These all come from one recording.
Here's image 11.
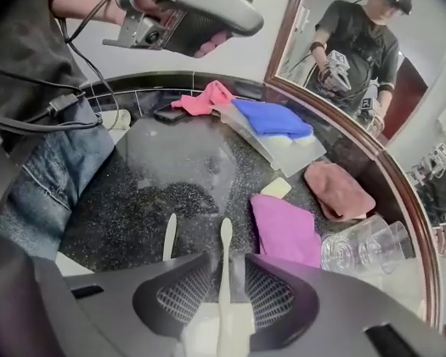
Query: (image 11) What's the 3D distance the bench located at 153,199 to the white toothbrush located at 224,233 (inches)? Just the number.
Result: 4.7
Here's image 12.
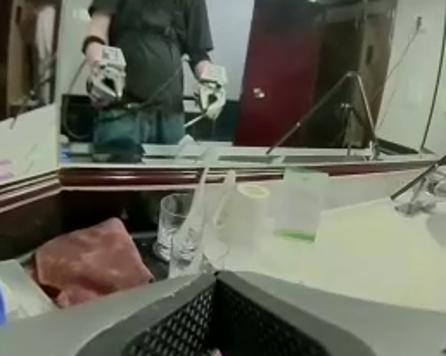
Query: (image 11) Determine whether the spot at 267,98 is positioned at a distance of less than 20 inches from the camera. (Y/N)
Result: Y
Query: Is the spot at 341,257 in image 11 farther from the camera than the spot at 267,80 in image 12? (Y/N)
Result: N
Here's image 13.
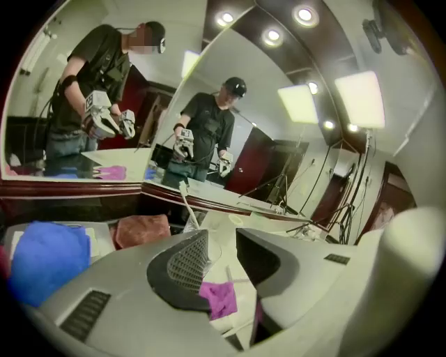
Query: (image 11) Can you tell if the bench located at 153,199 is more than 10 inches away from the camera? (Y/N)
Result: N
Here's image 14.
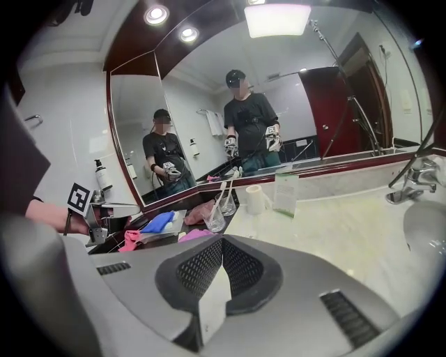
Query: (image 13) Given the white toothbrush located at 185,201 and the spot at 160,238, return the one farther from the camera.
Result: white toothbrush located at 185,201
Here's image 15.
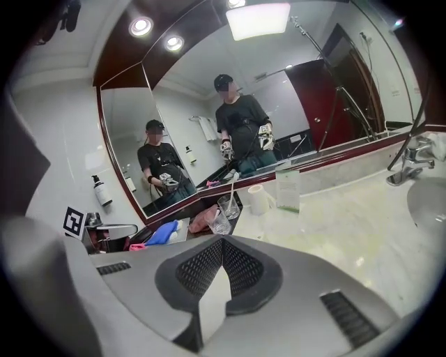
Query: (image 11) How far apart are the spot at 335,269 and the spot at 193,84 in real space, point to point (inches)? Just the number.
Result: 23.3
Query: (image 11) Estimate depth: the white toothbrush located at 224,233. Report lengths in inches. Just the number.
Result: 6.1
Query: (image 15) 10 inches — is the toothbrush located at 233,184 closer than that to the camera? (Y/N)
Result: N
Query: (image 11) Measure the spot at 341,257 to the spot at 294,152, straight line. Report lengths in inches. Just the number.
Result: 8.0
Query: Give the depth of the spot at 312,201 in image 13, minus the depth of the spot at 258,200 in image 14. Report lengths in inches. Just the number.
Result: 30.1
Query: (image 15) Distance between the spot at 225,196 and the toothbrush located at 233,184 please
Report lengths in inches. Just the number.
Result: 3.0
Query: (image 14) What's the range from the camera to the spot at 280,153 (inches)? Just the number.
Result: 88.2
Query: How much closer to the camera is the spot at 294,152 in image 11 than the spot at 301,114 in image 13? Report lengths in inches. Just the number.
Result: 20.9
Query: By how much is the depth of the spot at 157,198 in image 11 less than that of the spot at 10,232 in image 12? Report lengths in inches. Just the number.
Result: 5.1
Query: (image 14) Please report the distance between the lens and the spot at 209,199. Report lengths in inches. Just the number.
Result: 23.5
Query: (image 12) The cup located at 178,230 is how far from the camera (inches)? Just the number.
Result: 16.5
